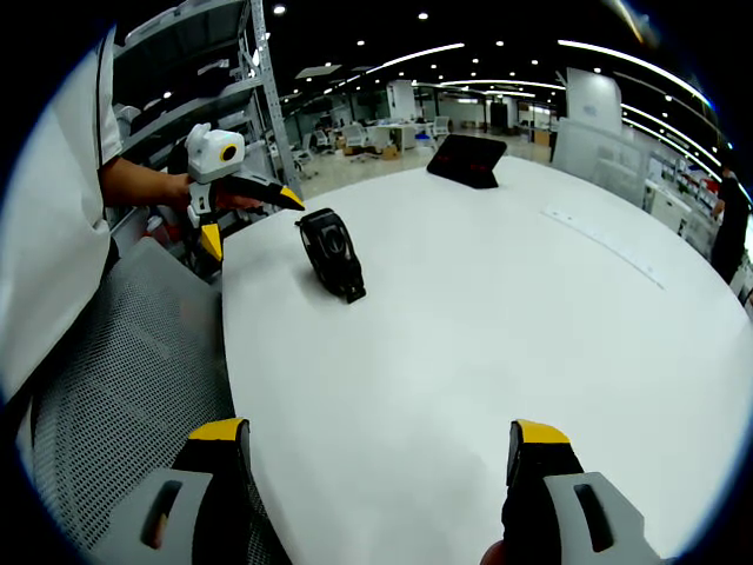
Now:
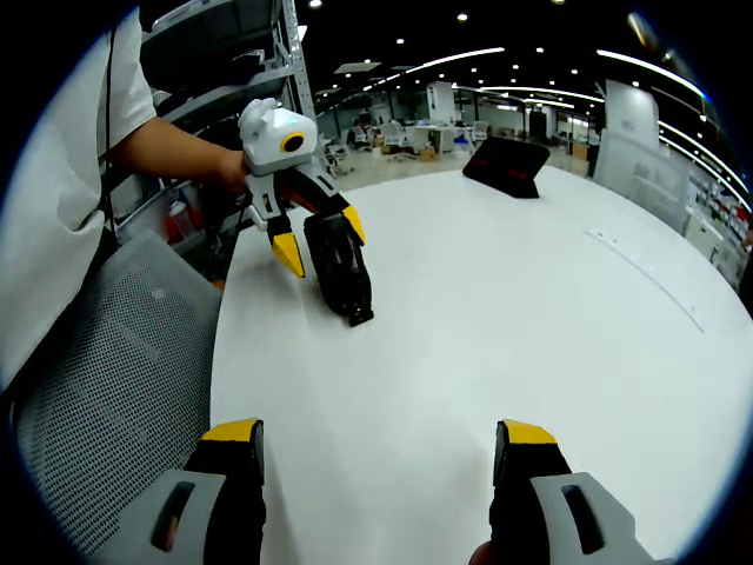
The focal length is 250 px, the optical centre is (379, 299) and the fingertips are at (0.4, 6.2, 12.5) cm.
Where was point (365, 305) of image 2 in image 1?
[358, 284]
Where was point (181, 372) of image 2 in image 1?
[192, 365]
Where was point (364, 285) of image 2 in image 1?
[355, 269]
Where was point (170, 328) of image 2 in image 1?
[178, 328]
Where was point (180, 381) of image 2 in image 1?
[192, 374]
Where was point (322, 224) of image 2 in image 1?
[318, 220]
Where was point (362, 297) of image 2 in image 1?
[356, 278]
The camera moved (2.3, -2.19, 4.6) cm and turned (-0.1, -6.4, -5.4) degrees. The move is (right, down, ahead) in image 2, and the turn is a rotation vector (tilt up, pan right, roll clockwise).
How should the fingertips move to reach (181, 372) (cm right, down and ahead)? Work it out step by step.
Match in image 1: (192, 365)
Lens distortion: too large to triangulate
Depth ≈ 19.8 cm
Right of the camera ≈ -21.3 cm
Down from the camera ≈ 7.9 cm
Offset = (right, down, depth) - fingertips = (-21.3, 7.9, 19.8) - (0.4, 6.2, 12.5) = (-21.7, 1.7, 7.3) cm
Is that point where the fingertips would close? no
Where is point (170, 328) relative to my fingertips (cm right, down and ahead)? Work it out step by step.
Match in image 1: (178, 328)
Lens distortion: too large to triangulate
Depth ≈ 21.2 cm
Right of the camera ≈ -24.2 cm
Down from the camera ≈ 3.4 cm
Offset = (right, down, depth) - fingertips = (-24.2, 3.4, 21.2) - (0.4, 6.2, 12.5) = (-24.6, -2.8, 8.7) cm
Is that point where the fingertips would close? no
